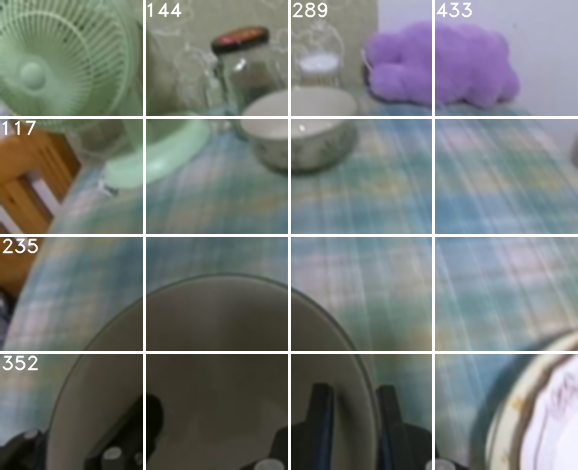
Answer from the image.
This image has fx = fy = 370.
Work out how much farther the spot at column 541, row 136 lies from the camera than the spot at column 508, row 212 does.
3.4 inches
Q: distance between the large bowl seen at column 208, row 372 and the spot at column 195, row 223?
10.4 inches
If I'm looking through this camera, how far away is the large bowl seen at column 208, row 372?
5.7 inches
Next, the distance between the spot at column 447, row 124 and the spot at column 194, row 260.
14.0 inches
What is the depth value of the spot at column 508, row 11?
17.5 inches
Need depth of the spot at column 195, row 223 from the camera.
15.4 inches
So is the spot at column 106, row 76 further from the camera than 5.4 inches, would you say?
Yep
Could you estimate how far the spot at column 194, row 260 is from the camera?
13.9 inches
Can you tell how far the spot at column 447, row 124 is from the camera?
17.7 inches
